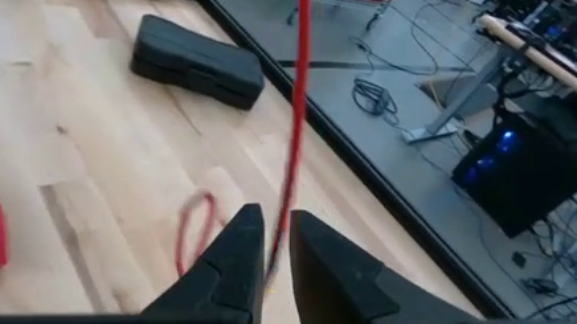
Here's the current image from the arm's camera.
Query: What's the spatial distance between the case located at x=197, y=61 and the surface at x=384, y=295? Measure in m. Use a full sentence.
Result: A straight line from the case located at x=197, y=61 to the surface at x=384, y=295 would be 0.45m long.
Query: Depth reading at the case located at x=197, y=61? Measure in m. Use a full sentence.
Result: Looking through the camera, the case located at x=197, y=61 is about 0.48m away.
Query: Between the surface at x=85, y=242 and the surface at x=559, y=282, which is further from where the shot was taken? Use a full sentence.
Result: Between the surface at x=559, y=282 and the surface at x=85, y=242, the more distant from the lens is the surface at x=559, y=282.
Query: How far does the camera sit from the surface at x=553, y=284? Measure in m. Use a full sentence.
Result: The estimated depth of the surface at x=553, y=284 from the camera is 2.26m.
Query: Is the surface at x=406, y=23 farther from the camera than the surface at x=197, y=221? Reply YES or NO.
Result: YES
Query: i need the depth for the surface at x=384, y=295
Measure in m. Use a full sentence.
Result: Judging by eye, the surface at x=384, y=295 is 0.07m from the camera.
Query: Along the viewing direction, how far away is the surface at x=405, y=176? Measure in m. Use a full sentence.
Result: Measured from the camera, the surface at x=405, y=176 is 2.35m away.
